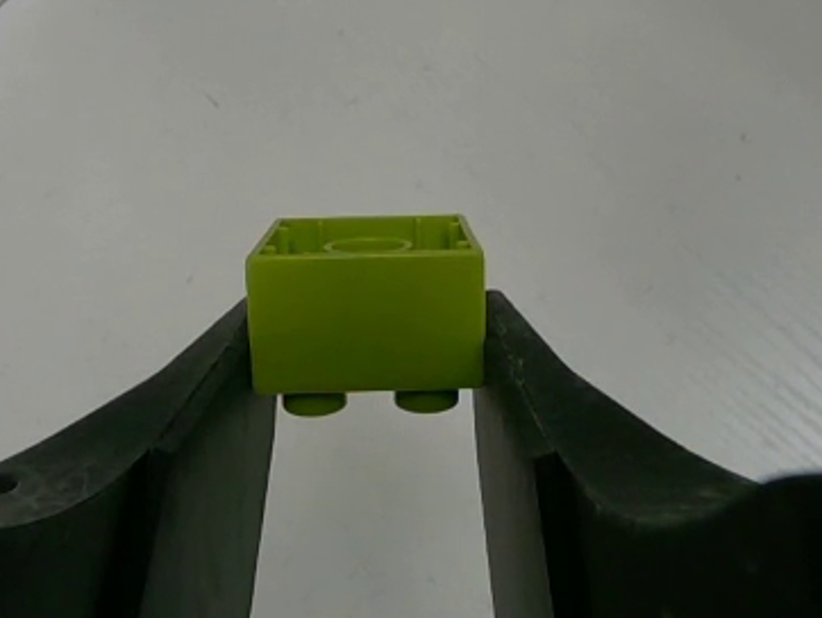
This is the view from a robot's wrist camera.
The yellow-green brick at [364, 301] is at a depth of 12.1 cm.
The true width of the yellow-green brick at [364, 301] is 3.2 cm.
